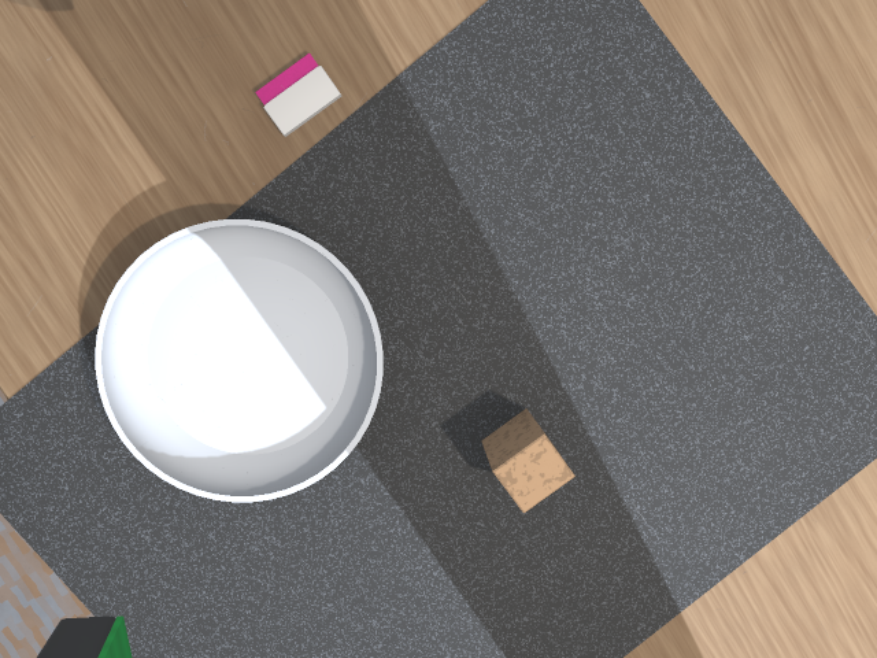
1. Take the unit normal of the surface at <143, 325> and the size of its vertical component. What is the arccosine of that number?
31°
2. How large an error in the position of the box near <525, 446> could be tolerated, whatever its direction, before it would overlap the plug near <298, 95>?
191 mm
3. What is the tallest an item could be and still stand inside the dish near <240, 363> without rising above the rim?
23 mm
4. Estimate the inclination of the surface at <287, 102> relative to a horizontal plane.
1°
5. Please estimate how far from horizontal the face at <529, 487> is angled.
0°
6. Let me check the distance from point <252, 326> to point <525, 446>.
156 mm
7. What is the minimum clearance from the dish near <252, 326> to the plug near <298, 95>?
48 mm
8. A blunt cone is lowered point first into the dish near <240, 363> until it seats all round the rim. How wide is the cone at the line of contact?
137 mm
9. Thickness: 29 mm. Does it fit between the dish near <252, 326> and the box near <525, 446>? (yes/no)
yes
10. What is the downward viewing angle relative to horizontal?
84°
